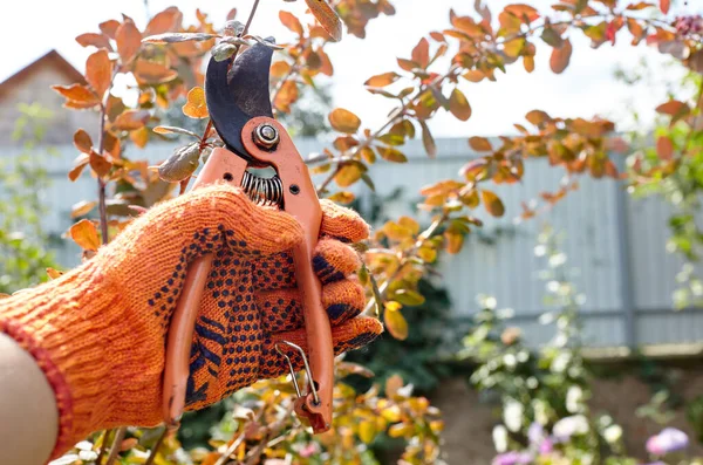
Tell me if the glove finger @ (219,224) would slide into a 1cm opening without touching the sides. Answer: No.
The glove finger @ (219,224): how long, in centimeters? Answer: The estimated length of the glove finger @ (219,224) is 7.6cm.
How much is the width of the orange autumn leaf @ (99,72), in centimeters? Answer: The orange autumn leaf @ (99,72) measures 1.6cm across.
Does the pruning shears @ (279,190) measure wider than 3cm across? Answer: Yes.
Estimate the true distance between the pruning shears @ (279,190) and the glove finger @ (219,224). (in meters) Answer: Measured point to point, the pruning shears @ (279,190) and the glove finger @ (219,224) are 0.066m apart.
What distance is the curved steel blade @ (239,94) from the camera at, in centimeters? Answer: Looking through the camera, the curved steel blade @ (239,94) is about 58.6cm away.
